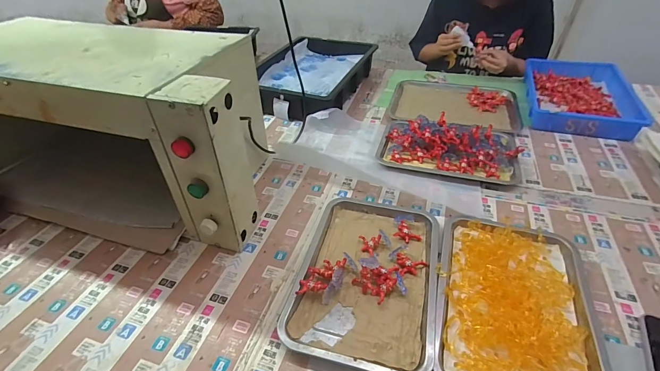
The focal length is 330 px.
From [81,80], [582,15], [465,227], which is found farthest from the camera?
[582,15]

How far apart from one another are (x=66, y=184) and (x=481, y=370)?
87.3cm

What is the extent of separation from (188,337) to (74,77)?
411 mm

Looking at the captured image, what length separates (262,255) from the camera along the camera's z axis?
0.58 metres

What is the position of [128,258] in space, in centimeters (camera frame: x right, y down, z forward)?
(-35.4, 12.8, 57.5)

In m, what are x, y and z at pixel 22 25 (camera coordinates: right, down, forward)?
(-0.686, -0.357, 0.729)

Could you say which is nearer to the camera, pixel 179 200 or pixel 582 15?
pixel 179 200

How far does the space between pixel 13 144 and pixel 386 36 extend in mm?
2217

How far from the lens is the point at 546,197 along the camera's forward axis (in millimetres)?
675

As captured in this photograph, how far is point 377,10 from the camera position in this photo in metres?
2.32

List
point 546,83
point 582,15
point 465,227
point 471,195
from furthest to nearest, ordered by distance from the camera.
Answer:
point 582,15 > point 546,83 > point 471,195 > point 465,227

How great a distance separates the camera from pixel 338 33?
2515 mm

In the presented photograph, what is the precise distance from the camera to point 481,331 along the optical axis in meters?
0.45

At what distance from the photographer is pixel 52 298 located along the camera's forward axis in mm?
520

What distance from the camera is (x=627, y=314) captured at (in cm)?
47.9

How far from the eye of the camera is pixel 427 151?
0.79 metres

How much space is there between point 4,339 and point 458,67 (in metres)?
1.38

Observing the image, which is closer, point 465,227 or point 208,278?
point 208,278

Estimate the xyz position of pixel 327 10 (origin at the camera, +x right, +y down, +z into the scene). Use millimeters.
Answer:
(-22, -1311, 2449)

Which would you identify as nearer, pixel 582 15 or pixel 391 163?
pixel 391 163

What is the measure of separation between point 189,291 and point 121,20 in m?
1.52

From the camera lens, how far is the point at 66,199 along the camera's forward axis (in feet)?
2.27

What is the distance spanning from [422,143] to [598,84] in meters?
0.70
